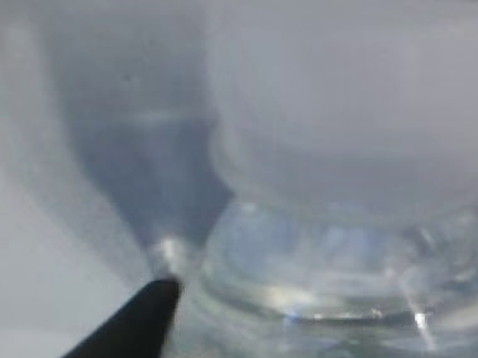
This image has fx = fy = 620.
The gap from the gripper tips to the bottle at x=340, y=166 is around 0.04 m.
